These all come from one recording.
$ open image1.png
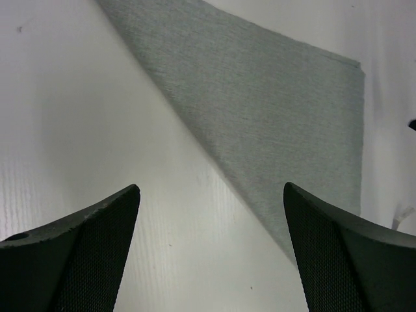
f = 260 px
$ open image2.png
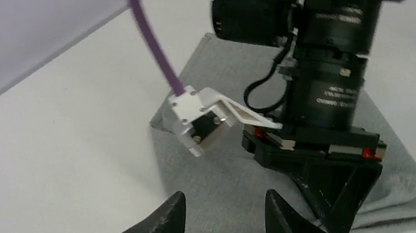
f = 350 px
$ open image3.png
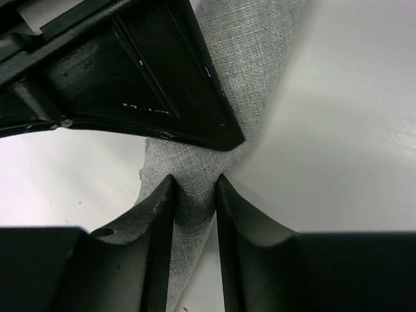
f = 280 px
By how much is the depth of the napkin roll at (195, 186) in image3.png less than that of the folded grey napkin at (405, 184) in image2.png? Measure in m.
0.170
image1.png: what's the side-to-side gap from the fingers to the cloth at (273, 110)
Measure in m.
right: 0.084
